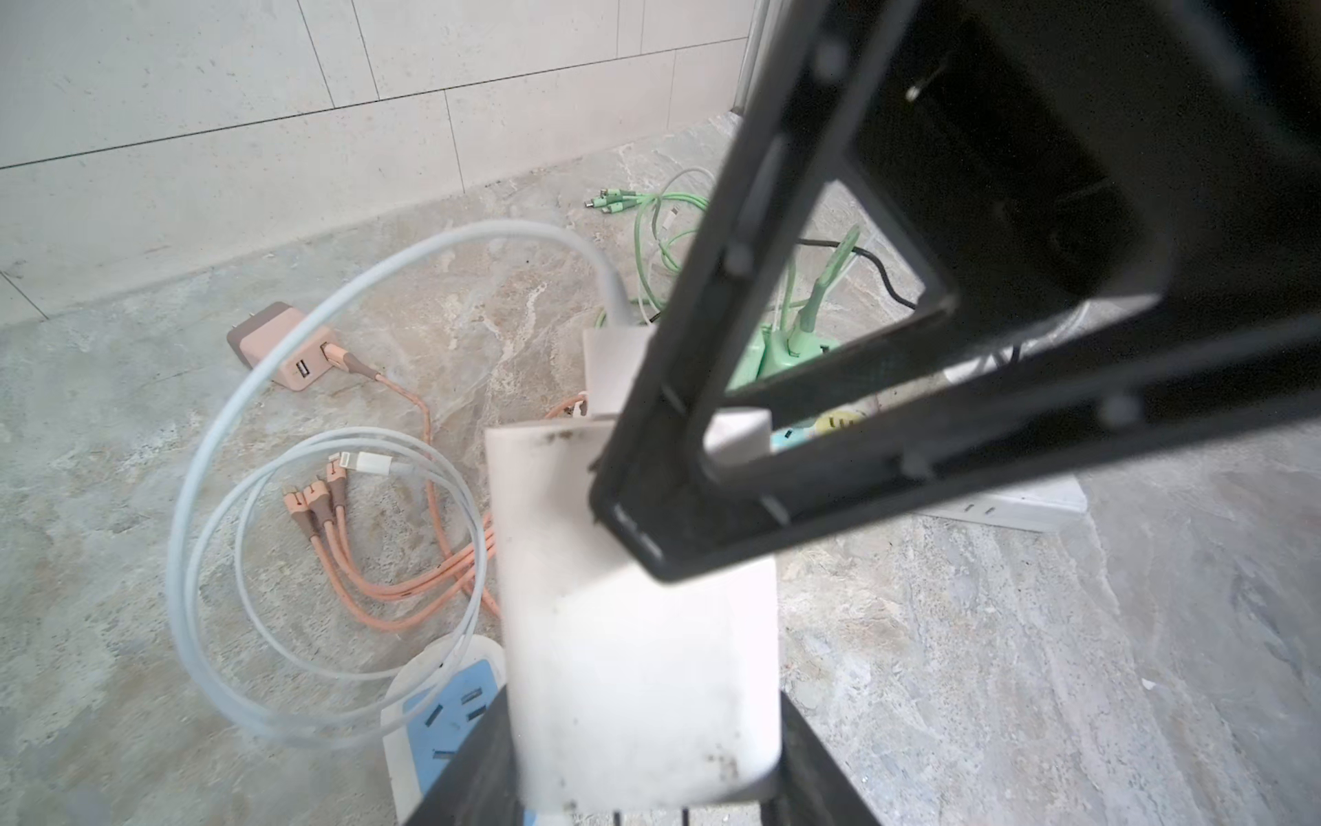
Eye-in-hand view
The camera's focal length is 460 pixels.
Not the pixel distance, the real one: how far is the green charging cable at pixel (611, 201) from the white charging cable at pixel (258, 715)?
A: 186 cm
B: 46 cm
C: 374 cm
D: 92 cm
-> B
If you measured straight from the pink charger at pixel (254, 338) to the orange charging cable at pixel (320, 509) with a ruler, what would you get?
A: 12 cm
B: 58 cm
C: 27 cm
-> A
